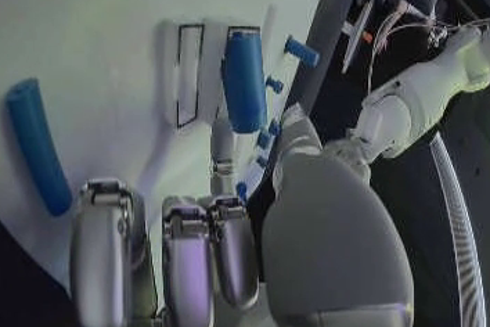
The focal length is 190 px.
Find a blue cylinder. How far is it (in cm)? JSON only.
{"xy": [244, 79], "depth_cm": 12.5}
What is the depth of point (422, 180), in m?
1.377
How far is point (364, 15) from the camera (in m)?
1.058
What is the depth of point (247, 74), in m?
0.123
